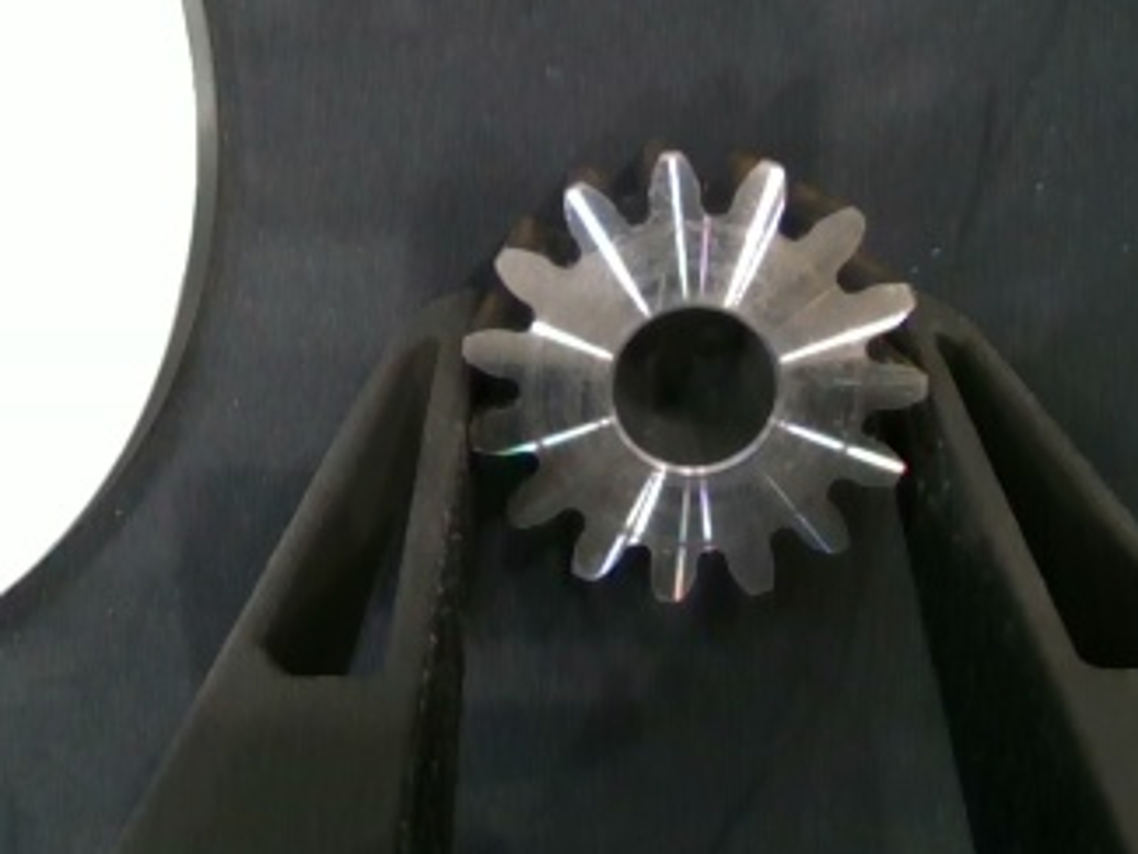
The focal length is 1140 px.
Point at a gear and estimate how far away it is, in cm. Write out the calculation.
Location: (705, 383)
Edges: (670, 154), (716, 551)
Size in the image = √((716 - 670)² + (551 - 154)²) = 400 px
Real size ≈ 3.7 cm
Distance = focal length · real size / size in the image = 1140 · 3.7 / 400 = 10.5 cm
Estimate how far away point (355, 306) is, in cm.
12.6
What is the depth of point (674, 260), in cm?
10.1
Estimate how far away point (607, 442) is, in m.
0.103
